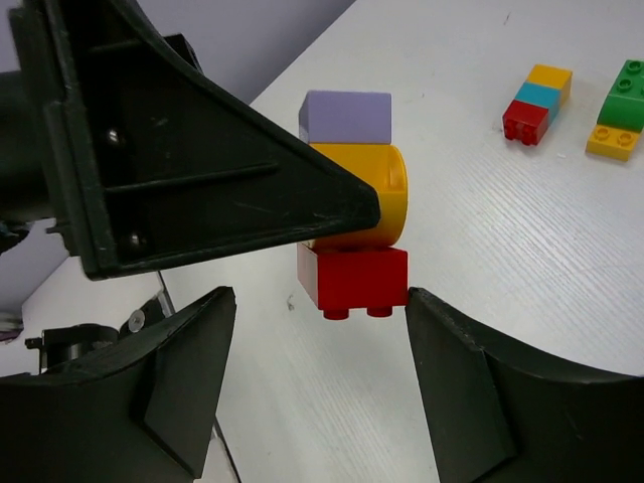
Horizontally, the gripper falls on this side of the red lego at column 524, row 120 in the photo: left
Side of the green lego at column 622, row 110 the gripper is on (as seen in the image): left
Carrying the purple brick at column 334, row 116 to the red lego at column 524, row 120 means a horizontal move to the right in the frame.
